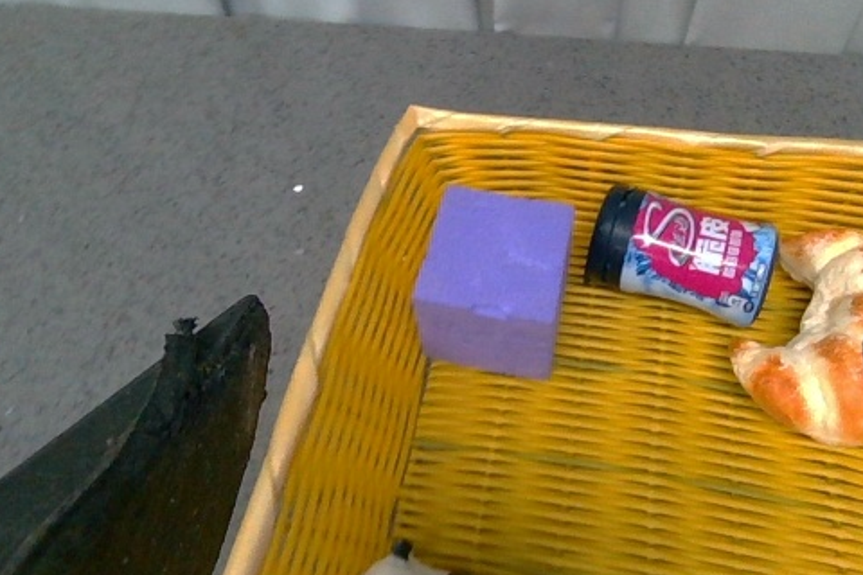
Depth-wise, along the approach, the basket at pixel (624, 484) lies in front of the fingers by 11.9 centimetres.
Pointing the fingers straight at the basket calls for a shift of 4.5 centimetres to the right and 18.7 centimetres down.
